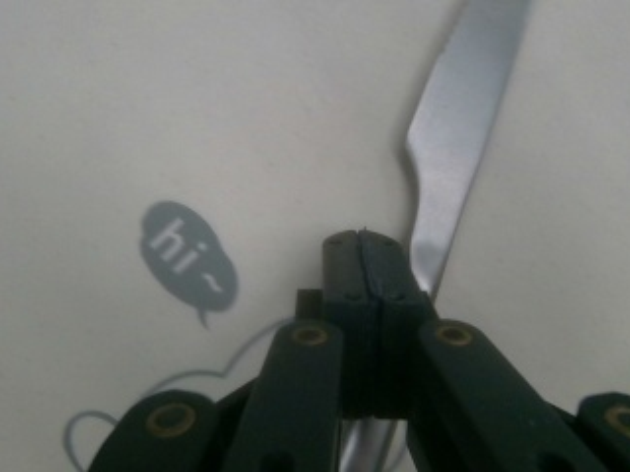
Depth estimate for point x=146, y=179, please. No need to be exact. Around 115 mm.
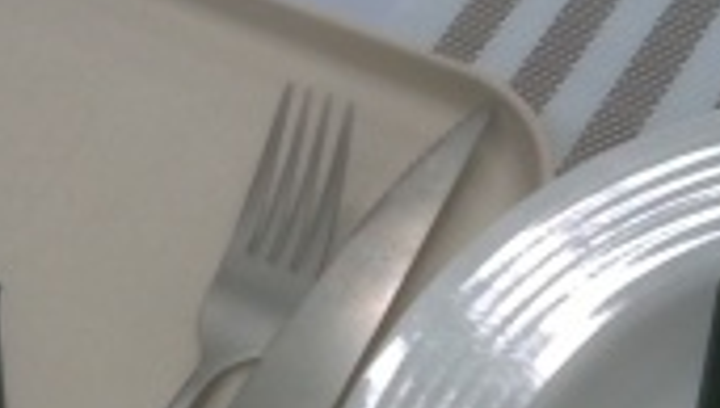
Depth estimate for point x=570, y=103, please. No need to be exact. Around 234 mm.
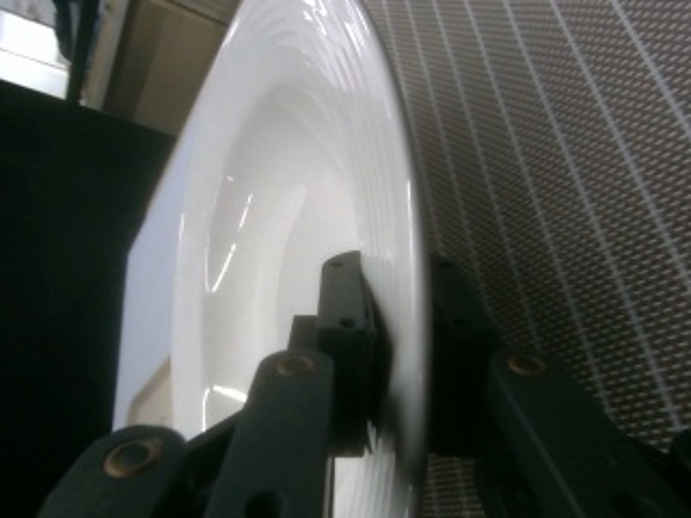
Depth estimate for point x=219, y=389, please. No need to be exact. Around 224 mm.
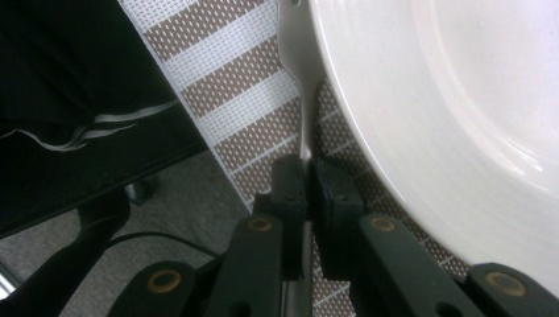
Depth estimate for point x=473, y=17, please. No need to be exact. Around 109 mm.
